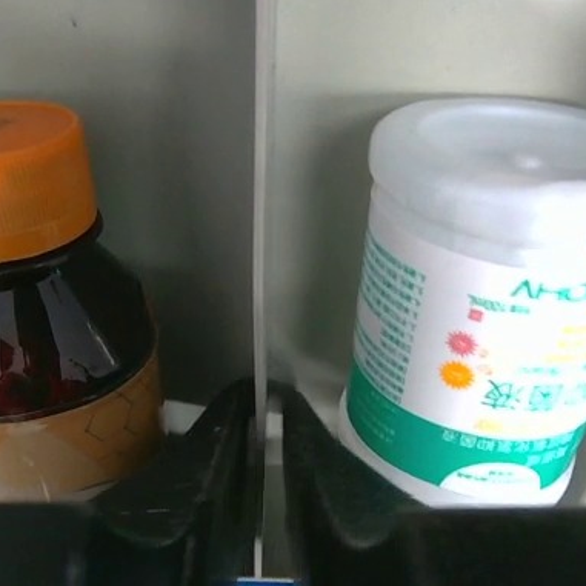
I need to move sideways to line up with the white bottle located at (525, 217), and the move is 4.5 centimetres to the right.
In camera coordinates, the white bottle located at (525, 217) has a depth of 10.2 centimetres.
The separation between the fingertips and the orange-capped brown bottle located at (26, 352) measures 5.6 centimetres.
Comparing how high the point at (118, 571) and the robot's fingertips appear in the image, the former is lower.
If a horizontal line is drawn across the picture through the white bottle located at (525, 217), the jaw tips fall below it.
